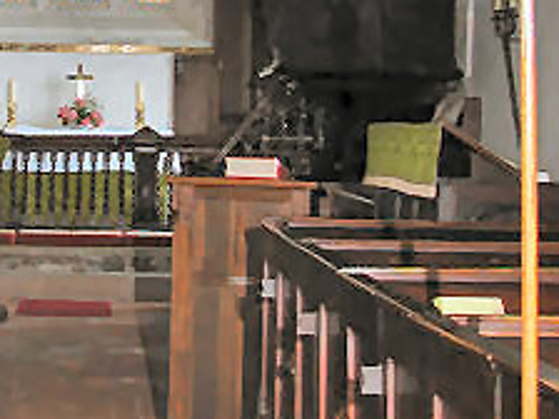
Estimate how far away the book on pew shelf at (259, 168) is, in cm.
487.5
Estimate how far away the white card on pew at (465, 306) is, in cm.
256.2
